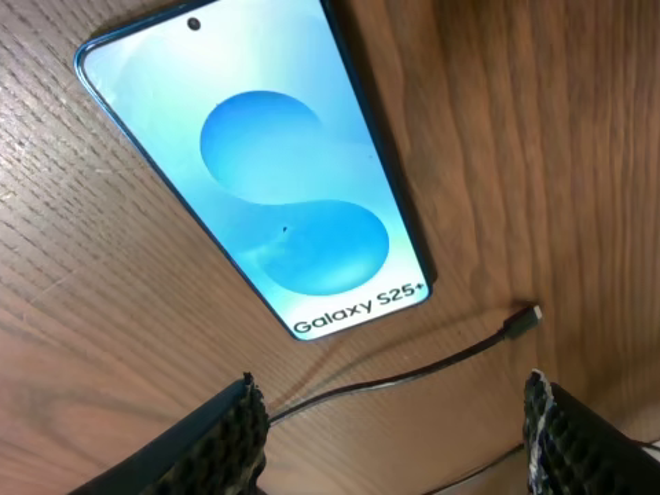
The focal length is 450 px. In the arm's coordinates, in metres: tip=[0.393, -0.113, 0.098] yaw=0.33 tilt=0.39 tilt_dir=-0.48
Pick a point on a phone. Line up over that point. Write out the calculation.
Phone: pixel (219, 80)
Spot straight below the gripper: (323, 165)
Gap right in the picture ≈ -0.028 m
Gap up in the picture ≈ 0.034 m
Picture right, in the arm's axes = (cos(yaw), sin(yaw)) = (cos(0.33), sin(0.33)) = (0.946, 0.324)
Picture up, in the arm's axes = (-sin(yaw), cos(yaw)) = (-0.324, 0.946)
Move = gap right · picture right + gap up · picture up = -0.028 · (0.946, 0.324) + 0.034 · (-0.324, 0.946) = (-0.038, 0.023) m
New position = tip + move = (0.393, -0.113) + (-0.038, 0.023) = (0.355, -0.090) m
Length of the move = √((-0.038)² + 0.023²) = 0.044 m
Lined up before the move (within 0.02 m)? 0.044 ≥ 0.02, so no
